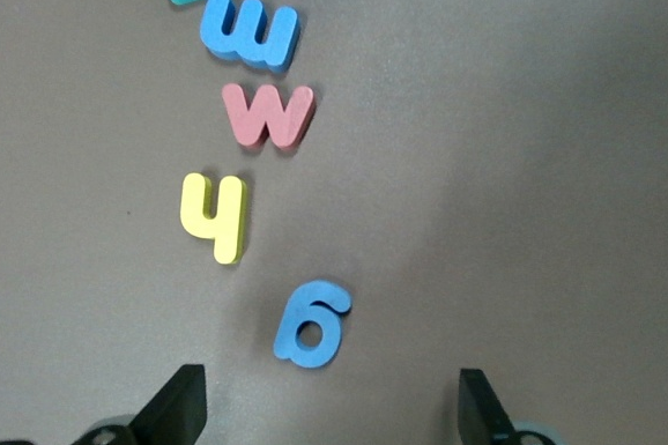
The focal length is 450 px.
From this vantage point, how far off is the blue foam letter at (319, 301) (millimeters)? roughly 172 millimeters
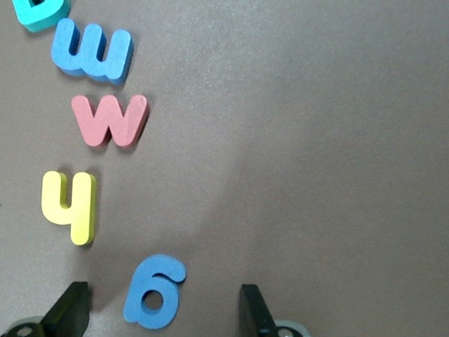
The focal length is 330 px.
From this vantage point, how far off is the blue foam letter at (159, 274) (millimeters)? roughly 153 millimeters
